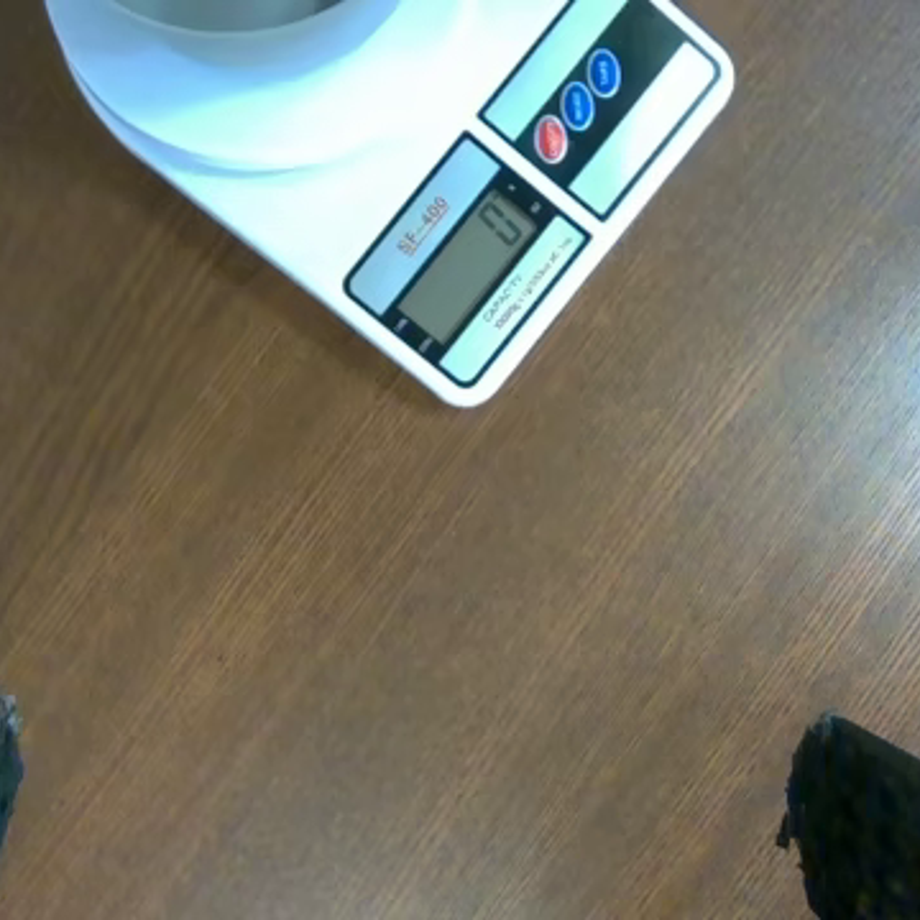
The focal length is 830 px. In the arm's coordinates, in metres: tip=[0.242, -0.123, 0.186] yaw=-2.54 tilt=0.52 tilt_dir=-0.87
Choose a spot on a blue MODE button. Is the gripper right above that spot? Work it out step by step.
Blue MODE button: at (601, 65)
Going straight down, the gripper lands at: (447, 593)
Gap right in the image: about 0.052 m
Gap up in the image: about 0.180 m
Image right, in the arm's axes = (cos(yaw), sin(yaw)) = (cos(-2.54), sin(-2.54)) = (-0.824, -0.566)
Image up, in the arm's axes = (-sin(yaw), cos(yaw)) = (0.566, -0.824)
Move = gap right * image right + gap up * image up = 0.052 * (-0.824, -0.566) + 0.180 * (0.566, -0.824) = (0.059, -0.178) m
Target = tip + move = (0.242, -0.123) + (0.059, -0.178) = (0.301, -0.301) m
Distance to move = sqrt(0.059^2 + (-0.178)^2) = 0.188 m
Lined up (within 0.02 m)? 0.188 >= 0.02, so no
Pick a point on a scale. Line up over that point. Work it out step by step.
Scale: at (430, 144)
Going straight down, the gripper lands at: (447, 593)
Gap right in the image: about -0.005 m
Gap up in the image: about 0.152 m
Image right, in the arm's axes = (cos(yaw), sin(yaw)) = (cos(-2.54), sin(-2.54)) = (-0.824, -0.566)
Image up, in the arm's axes = (-sin(yaw), cos(yaw)) = (0.566, -0.824)
Move = gap right * image right + gap up * image up = -0.005 * (-0.824, -0.566) + 0.152 * (0.566, -0.824) = (0.090, -0.122) m
Target = tip + move = (0.242, -0.123) + (0.090, -0.122) = (0.332, -0.245) m
Distance to move = sqrt(0.090^2 + (-0.122)^2) = 0.152 m
Lined up to begin with (within 0.02 m)? 0.152 >= 0.02, so no
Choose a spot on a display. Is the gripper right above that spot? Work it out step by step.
Display: at (494, 233)
Going straight down, the gripper lands at: (447, 593)
Gap right in the image: about 0.016 m
Gap up in the image: about 0.122 m
Image right, in the arm's axes = (cos(yaw), sin(yaw)) = (cos(-2.54), sin(-2.54)) = (-0.824, -0.566)
Image up, in the arm's axes = (-sin(yaw), cos(yaw)) = (0.566, -0.824)
Move = gap right * image right + gap up * image up = 0.016 * (-0.824, -0.566) + 0.122 * (0.566, -0.824) = (0.056, -0.110) m
Target = tip + move = (0.242, -0.123) + (0.056, -0.110) = (0.298, -0.233) m
Distance to move = sqrt(0.056^2 + (-0.110)^2) = 0.123 m
Lined up (within 0.02 m)? 0.123 >= 0.02, so no
